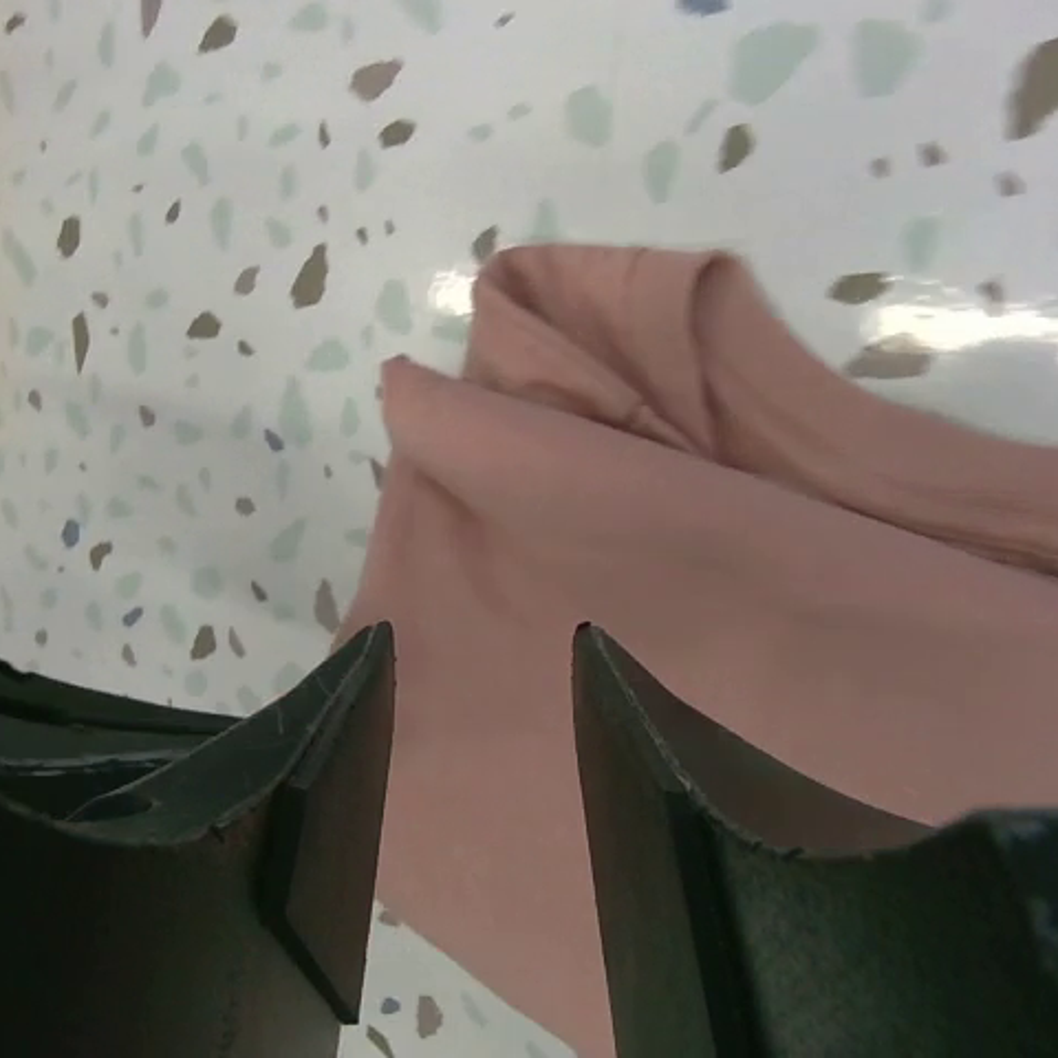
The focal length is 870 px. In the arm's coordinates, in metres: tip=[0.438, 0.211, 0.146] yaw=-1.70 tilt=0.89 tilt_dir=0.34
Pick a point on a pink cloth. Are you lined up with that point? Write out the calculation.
Pink cloth: at (644, 468)
Where the gripper would land if lowered vertically: (672, 570)
Offset right in the picture: about -0.007 m
Offset up in the picture: about 0.028 m
Picture right, in the arm's axes = (cos(yaw), sin(yaw)) = (cos(-1.70), sin(-1.70)) = (-0.129, -0.992)
Picture up, in the arm's axes = (-sin(yaw), cos(yaw)) = (0.992, -0.129)
Move = offset right * picture right + offset up * picture up = -0.007 * (-0.129, -0.992) + 0.028 * (0.992, -0.129) = (0.029, 0.003) m
Target = tip + move = (0.438, 0.211) + (0.029, 0.003) = (0.467, 0.214) m
Length of the move = sqrt(0.029^2 + 0.003^2) = 0.029 m
Lined up (within 0.02 m)? 0.029 >= 0.02, so no
